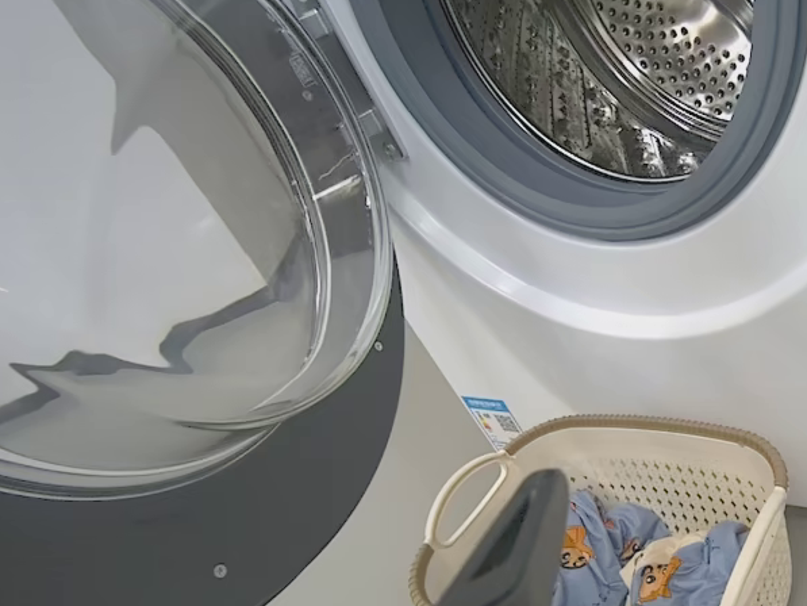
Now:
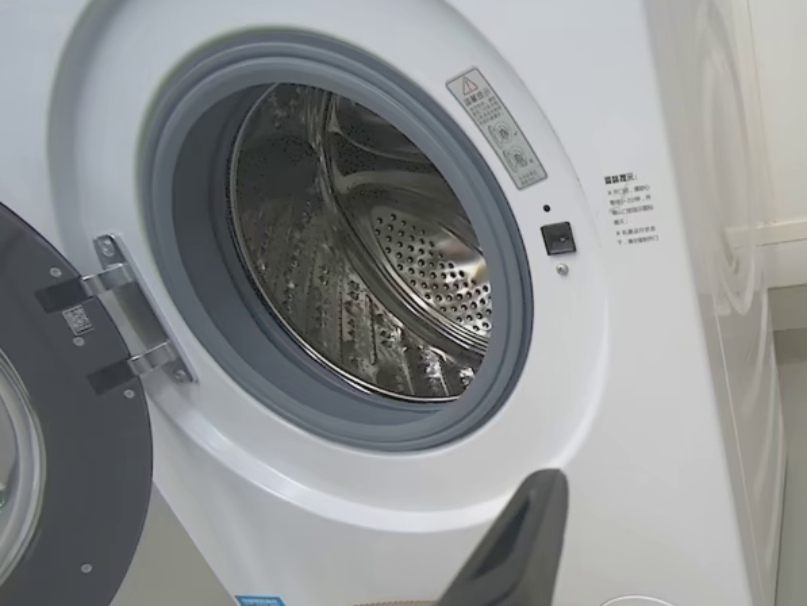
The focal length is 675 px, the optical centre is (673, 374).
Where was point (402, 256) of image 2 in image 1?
[615, 13]
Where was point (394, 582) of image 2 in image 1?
[619, 392]
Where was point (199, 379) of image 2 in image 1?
[408, 154]
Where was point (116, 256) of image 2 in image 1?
[311, 0]
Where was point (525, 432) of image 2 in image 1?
[777, 217]
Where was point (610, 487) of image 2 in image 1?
out of view
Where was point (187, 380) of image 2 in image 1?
[397, 156]
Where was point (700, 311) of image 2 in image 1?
out of view
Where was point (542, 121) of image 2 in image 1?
out of view
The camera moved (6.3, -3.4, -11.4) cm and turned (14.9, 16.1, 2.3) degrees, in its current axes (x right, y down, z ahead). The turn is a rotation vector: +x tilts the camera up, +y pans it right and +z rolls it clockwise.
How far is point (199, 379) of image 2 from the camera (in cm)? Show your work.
In image 1: (408, 154)
Lens distortion: small
Without the rotation = (408, 154) rotated by (-14.9, -16.1, -2.3) degrees = (170, 333)
Parallax in y = 333 − 379 = -46 px
Pixels from centre = 333 − 374 = -41 px
Depth = (focal length × move down − pixels from centre × move ahead) / parallax = (675 × (-3.4) − (-41) × (-11.4)) / (-46) = (-2295 − 467.4) / (-46) = -2762.4 / (-46) = 60.1 cm
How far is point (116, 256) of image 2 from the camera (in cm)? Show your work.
In image 1: (311, 0)
Lens distortion: too large to triangulate
Estimated depth ≈ 54.5 cm
